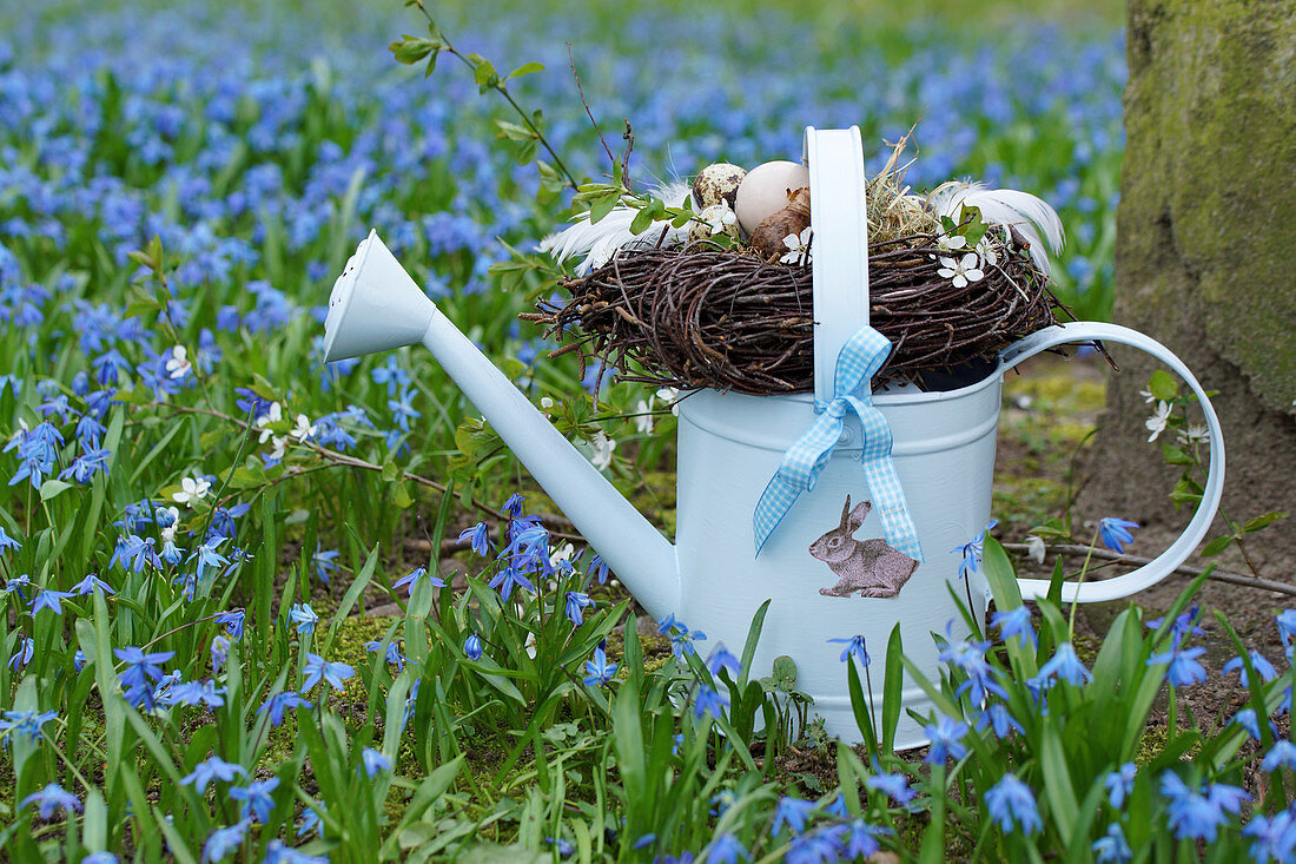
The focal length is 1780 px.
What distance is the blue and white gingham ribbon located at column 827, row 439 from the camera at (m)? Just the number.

0.879

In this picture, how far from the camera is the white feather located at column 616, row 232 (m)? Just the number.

0.979

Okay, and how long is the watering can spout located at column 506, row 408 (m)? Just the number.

0.253

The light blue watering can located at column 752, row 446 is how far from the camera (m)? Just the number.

0.927

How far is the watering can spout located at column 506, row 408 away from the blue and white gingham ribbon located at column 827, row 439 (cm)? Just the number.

19.2

